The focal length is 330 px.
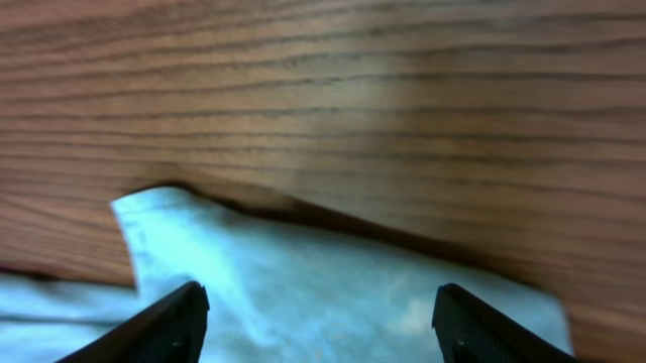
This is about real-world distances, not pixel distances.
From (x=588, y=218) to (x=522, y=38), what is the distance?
0.073 meters

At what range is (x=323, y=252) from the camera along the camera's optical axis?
0.143 meters

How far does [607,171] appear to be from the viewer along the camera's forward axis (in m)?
0.116

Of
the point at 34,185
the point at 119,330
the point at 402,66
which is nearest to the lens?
the point at 119,330

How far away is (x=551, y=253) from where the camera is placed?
131 millimetres

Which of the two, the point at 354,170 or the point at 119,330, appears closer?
the point at 119,330

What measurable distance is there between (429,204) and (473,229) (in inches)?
0.83

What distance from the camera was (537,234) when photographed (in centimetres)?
13.0

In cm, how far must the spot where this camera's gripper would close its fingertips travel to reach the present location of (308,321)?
7.0

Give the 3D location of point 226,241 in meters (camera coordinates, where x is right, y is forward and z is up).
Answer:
(-0.043, 0.151, -0.028)

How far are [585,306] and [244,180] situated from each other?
0.511ft

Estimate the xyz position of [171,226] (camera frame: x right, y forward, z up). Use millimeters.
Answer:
(-72, 158, -23)

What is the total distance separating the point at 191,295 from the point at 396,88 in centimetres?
9.7

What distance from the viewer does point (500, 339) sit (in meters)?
0.063

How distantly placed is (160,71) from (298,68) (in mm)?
62

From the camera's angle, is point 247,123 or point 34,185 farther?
point 34,185

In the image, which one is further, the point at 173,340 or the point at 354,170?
the point at 354,170

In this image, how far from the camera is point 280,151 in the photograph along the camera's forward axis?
0.142 meters

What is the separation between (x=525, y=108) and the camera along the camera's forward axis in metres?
0.115

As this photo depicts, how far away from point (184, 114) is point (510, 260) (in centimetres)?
15.4

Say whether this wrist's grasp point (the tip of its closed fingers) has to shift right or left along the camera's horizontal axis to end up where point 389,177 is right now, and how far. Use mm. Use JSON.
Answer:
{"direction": "right", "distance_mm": 29}

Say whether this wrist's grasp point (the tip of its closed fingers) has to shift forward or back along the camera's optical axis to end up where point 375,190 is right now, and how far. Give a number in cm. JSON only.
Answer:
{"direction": "forward", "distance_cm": 4.3}

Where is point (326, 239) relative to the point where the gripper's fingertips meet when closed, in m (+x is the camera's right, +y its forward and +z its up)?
(0.003, 0.050, 0.009)

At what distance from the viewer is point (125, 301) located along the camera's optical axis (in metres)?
0.195

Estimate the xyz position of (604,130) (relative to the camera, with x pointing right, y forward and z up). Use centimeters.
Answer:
(9.8, 11.2, 1.7)

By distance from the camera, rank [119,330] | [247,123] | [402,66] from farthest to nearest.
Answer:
[247,123] → [402,66] → [119,330]

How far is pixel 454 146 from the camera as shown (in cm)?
12.5
